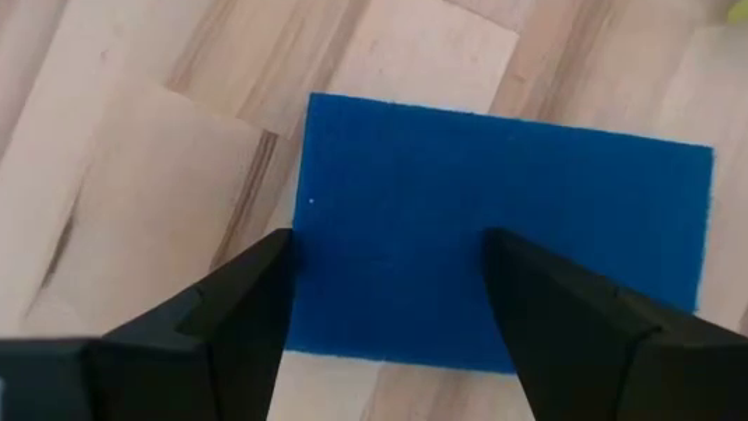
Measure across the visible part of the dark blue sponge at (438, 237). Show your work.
Actual span ~ 10.3 cm
Edge pixels: (295, 220), (699, 270)
Apparent span = sqrt((699 - 295)**2 + (270 - 220)**2) = 407 px
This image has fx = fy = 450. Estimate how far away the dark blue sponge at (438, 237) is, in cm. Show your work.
Depth = focal length * actual span / apparent span = 450 * 10.3 / 407 = 11.4 cm
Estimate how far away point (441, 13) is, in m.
0.12
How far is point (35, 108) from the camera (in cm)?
11.4
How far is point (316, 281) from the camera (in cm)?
10.7
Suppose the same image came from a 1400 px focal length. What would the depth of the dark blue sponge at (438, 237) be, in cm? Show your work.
Depth = focal length * actual span / apparent span = 1400 * 10.3 / 407 = 35.4 cm
